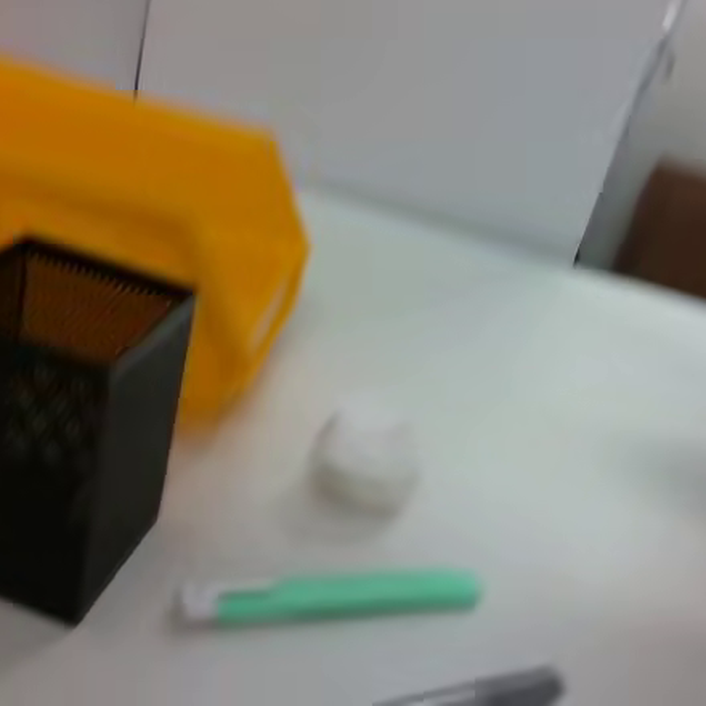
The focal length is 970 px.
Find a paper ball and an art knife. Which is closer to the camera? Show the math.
Paper ball: pixel (368, 456), depth ≈ 43.8 cm
Art knife: pixel (329, 594), depth ≈ 37.4 cm
Comparison: 37.4 < 43.8
Closer to the camera: art knife
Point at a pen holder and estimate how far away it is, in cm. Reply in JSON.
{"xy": [40, 419], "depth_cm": 31.2}
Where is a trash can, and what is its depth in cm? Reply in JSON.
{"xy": [66, 201], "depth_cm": 41.7}
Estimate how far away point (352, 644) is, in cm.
36.5
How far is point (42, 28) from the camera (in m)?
0.687
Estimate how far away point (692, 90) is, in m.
2.702
